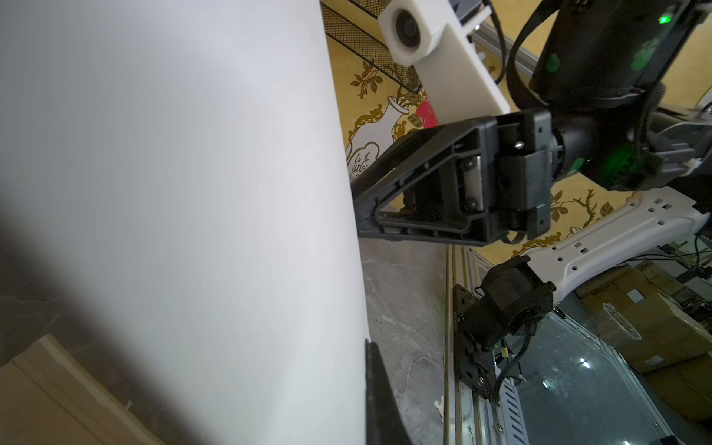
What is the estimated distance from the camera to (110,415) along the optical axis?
0.586 feet

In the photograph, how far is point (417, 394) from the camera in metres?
0.314

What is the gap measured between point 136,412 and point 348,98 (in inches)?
26.75

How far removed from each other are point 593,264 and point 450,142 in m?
0.331

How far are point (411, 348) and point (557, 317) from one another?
56.8 centimetres

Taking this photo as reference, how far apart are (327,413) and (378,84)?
696 mm

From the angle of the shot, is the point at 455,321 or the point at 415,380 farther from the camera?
the point at 455,321

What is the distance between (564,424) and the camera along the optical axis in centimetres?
40.2

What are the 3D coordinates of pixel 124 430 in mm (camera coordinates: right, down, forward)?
(-167, 143, 177)

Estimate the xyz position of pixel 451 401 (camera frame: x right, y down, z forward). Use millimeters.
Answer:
(123, 230, 328)

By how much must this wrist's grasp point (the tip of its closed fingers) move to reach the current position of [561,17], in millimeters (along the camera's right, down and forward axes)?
(125, -165, 58)

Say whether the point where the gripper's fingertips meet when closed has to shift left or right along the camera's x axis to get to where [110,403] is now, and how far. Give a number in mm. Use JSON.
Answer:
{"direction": "left", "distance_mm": 182}

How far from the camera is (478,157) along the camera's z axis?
5.00 inches

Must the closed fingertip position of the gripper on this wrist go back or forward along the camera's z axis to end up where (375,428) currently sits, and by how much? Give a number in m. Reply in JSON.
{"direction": "back", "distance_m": 0.039}

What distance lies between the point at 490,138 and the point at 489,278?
1.111ft

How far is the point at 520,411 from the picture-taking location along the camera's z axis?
373mm

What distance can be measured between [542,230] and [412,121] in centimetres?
58.3

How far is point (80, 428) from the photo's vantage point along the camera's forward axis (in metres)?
0.169

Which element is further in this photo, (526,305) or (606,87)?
(526,305)

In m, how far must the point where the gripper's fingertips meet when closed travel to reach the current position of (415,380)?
0.286

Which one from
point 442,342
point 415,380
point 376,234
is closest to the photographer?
point 376,234

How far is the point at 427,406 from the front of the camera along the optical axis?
30.8 centimetres

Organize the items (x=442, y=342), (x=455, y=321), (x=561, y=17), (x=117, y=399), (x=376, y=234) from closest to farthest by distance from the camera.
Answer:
(x=376, y=234)
(x=561, y=17)
(x=117, y=399)
(x=442, y=342)
(x=455, y=321)

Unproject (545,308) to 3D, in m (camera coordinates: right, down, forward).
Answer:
(0.259, 0.120, 0.343)

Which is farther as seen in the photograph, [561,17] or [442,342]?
[442,342]

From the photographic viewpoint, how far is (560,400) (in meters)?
0.438

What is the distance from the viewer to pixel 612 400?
0.522 meters
